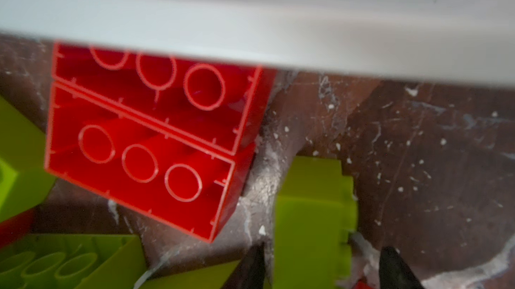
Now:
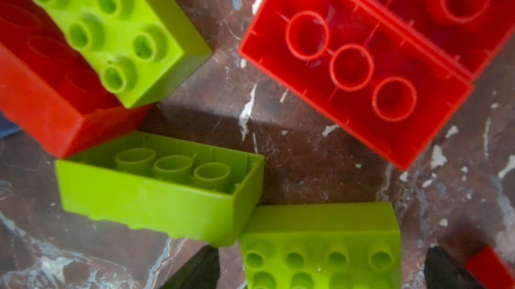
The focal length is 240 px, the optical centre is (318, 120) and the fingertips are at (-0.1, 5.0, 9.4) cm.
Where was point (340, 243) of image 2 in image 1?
out of view
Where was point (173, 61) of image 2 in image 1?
[12, 181]
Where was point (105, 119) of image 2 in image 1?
out of view
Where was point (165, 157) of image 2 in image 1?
[39, 259]
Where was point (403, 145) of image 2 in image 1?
[206, 219]
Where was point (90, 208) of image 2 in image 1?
out of view
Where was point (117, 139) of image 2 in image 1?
[4, 248]
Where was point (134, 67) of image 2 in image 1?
out of view
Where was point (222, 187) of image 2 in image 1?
[74, 283]
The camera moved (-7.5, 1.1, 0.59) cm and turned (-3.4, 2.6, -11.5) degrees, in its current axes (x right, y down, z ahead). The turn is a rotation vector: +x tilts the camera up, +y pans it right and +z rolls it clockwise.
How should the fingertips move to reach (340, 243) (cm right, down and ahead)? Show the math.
In image 1: out of view, so can't triangulate
Depth ≈ 9.1 cm
Right of the camera ≈ 0.8 cm
Down from the camera ≈ 4.4 cm
Offset = (right, down, depth) − fingertips = (0.8, 4.4, 9.1) − (-0.1, 5.0, 9.4) = (0.9, -0.6, -0.3) cm
Between the fingers? yes
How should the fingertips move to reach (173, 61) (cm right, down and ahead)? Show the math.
In image 1: (12, 181)
Lens distortion: small
With the camera's turn undone = (12, 181) rotated by (3.4, -2.6, 11.5) degrees = (-21, 103)
Shift in x = -21 − 173 = -194 px
Pixels from centre = -21 − 318 = -339 px
Depth = (focal length × move right − pixels from centre × move ahead) / shift = (240 × (-7.5) − (-339) × 0.59) / (-194) = (-1800 − (-200.01)) / (-194) = -1599.99 / (-194) = 8.2 cm
Right of the camera = (x − centre x) × depth / focal length = (173 − 318) × 8.2 / 240 = -5.0 cm
Down from the camera = (y − centre y) × depth / focal length = (61 − 120) × 8.2 / 240 = -2.0 cm
Offset = (right, down, depth) − fingertips = (-5.0, -2.0, 8.2) − (-0.1, 5.0, 9.4) = (-4.9, -7.0, -1.2) cm
Between the fingers? no
